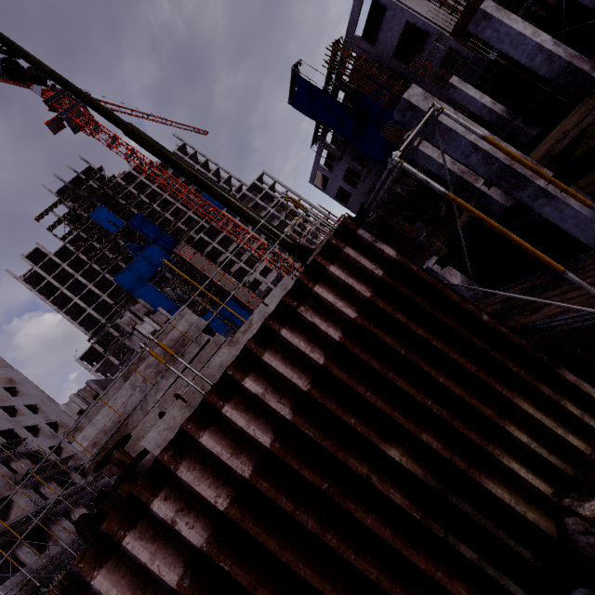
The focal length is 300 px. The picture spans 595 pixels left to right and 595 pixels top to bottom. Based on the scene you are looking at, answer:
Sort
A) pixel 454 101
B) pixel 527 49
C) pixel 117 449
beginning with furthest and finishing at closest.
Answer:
1. pixel 454 101
2. pixel 527 49
3. pixel 117 449

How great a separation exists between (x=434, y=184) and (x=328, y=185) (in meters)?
41.8

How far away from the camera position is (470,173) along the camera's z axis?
13703 mm

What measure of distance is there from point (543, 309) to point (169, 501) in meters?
7.26

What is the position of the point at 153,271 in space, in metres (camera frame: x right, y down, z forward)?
(-32.89, -5.85, 68.12)

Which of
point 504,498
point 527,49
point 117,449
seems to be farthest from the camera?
point 527,49

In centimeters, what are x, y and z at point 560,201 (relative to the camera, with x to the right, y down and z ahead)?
(639, -234, 724)

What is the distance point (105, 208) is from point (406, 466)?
85.1 metres

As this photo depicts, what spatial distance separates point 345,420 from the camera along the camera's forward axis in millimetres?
4738

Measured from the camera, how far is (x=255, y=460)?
452 centimetres

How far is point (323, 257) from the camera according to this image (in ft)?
18.2

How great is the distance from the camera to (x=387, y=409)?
487cm

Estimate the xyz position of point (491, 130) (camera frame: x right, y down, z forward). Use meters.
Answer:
(13.86, -11.93, 21.27)

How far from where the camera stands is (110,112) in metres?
7.29

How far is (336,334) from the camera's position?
16.9 feet

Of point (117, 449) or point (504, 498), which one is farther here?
point (117, 449)

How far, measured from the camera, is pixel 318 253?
5.62 metres

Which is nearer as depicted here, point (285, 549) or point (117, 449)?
point (285, 549)

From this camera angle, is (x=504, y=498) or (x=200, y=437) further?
(x=504, y=498)

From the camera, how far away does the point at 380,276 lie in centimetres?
557

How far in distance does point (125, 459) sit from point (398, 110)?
10.5 meters

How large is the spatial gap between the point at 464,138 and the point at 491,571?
28.4 ft

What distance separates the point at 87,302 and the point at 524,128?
82549mm
